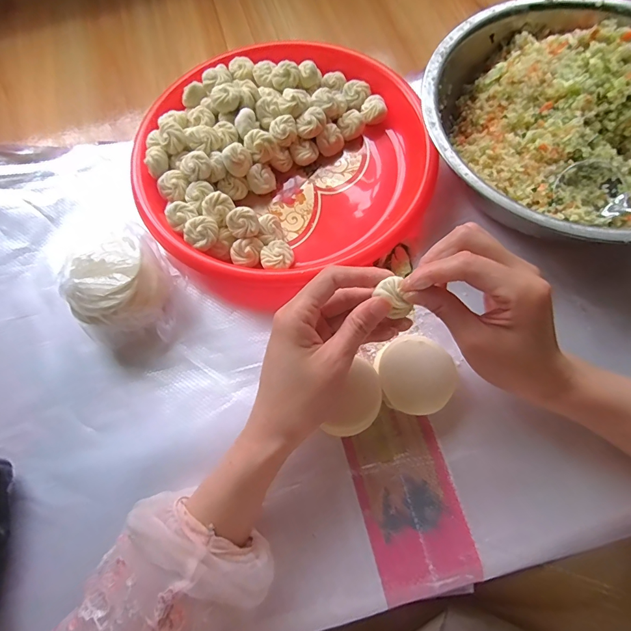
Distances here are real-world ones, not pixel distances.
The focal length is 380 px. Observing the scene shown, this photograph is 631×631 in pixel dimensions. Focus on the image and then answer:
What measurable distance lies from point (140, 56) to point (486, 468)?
2.017 ft

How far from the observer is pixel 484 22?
0.38 metres

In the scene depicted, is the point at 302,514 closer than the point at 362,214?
Yes

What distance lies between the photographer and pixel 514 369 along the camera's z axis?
0.26 meters

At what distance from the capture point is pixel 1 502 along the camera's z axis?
29.2 centimetres

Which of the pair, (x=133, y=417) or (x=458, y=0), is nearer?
(x=133, y=417)

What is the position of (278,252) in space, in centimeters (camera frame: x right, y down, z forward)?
(-3.4, -5.9, 35.6)

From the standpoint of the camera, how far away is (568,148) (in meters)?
0.34

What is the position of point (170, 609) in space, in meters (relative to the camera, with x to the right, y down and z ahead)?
(-0.078, 0.158, 0.207)

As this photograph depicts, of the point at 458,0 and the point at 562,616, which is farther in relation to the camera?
the point at 458,0

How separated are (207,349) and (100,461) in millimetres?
123

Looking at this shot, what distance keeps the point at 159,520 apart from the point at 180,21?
60.1 cm

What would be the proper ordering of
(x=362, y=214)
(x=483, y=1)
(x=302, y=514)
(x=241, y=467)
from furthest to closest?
(x=483, y=1) → (x=362, y=214) → (x=302, y=514) → (x=241, y=467)

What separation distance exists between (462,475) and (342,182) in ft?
0.98

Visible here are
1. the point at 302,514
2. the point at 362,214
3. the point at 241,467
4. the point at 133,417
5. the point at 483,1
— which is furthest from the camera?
the point at 483,1

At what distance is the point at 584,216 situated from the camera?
32.5 cm

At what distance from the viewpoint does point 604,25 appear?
0.39 meters

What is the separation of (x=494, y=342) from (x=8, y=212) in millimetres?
477

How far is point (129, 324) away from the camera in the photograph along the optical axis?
325 millimetres

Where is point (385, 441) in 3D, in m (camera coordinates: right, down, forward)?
(0.057, 0.103, 0.315)

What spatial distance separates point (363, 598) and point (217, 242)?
1.024ft

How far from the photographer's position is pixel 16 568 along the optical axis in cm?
29.1

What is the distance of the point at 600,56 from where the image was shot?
13.86 inches
